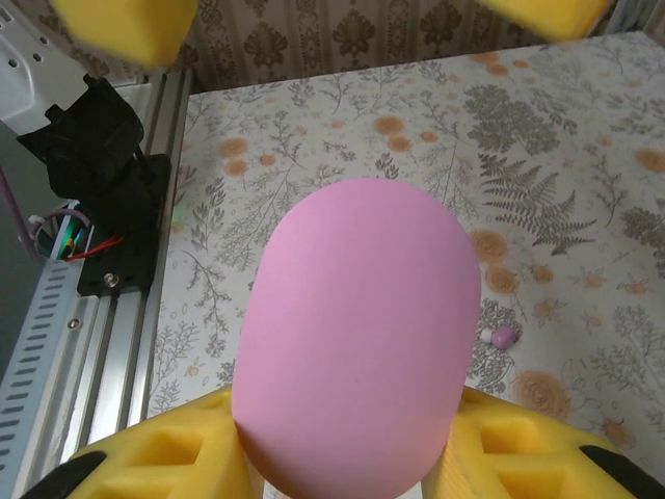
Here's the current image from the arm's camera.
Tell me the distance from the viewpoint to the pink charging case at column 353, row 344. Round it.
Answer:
7 centimetres.
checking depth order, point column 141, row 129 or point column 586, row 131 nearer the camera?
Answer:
Point column 141, row 129.
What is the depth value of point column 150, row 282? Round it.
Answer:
40 centimetres.
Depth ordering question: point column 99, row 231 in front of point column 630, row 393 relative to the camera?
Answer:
No.
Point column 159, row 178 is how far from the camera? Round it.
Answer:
48 centimetres.
